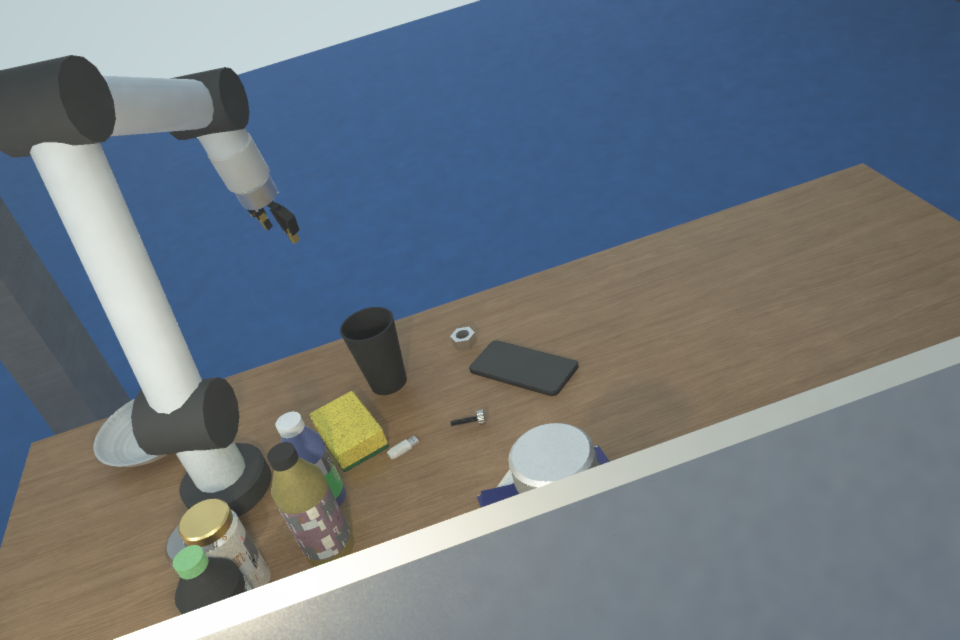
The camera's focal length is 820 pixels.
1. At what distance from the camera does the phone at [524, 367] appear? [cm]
112.5
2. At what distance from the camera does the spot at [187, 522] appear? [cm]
86.8
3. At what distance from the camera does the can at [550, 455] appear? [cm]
79.6
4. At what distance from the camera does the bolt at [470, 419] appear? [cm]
106.1
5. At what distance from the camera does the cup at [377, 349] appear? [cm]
109.8
